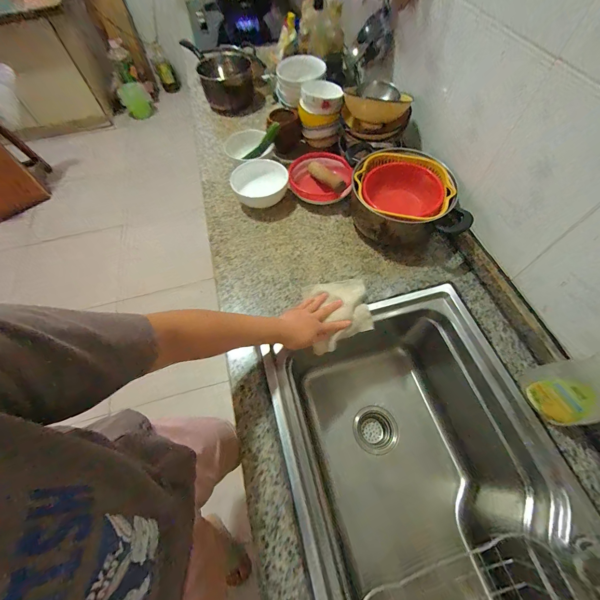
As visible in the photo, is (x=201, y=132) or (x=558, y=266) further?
(x=201, y=132)

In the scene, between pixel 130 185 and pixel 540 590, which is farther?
pixel 130 185

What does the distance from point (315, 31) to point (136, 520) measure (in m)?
1.233

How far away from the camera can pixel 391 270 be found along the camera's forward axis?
0.659m

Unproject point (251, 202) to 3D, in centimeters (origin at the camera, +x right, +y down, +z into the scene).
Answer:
(-13.4, -27.0, 76.7)

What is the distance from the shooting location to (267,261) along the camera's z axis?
2.270 ft

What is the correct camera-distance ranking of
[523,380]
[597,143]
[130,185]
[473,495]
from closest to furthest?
[597,143], [523,380], [473,495], [130,185]

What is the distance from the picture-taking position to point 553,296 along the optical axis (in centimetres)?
51.1

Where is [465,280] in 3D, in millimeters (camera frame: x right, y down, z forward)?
(381, -44, 641)

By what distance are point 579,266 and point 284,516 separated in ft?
2.065

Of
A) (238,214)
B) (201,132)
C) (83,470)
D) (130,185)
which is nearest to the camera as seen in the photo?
(83,470)

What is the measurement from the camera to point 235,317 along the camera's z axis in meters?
0.430

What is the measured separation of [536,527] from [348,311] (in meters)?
0.465

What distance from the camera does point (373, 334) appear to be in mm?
750

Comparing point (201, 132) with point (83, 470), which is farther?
point (201, 132)

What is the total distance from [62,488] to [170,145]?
192.3 centimetres

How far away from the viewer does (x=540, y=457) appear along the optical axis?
18.70 inches

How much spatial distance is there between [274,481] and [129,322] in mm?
353

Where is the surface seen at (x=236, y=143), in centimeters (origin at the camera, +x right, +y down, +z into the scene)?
(-19.0, -46.6, 82.8)

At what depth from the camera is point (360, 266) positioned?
0.669m

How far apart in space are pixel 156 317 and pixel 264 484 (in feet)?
1.075

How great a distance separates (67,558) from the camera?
0.180 m

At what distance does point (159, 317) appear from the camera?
35.6cm
